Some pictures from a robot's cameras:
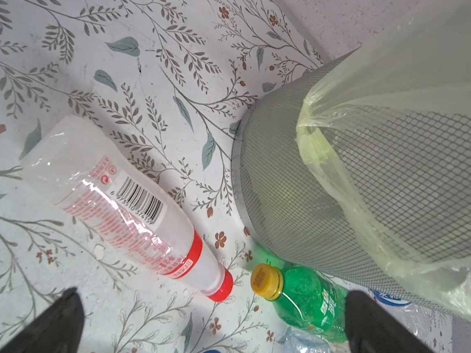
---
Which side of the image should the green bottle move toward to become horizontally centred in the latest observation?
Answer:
left
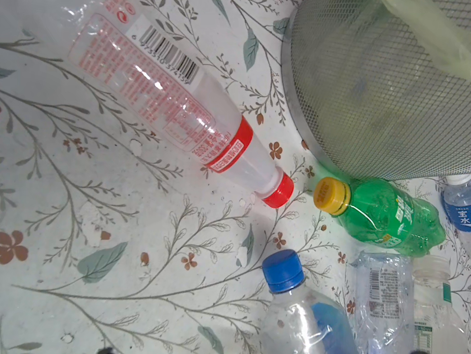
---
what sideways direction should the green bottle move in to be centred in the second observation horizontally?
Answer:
left
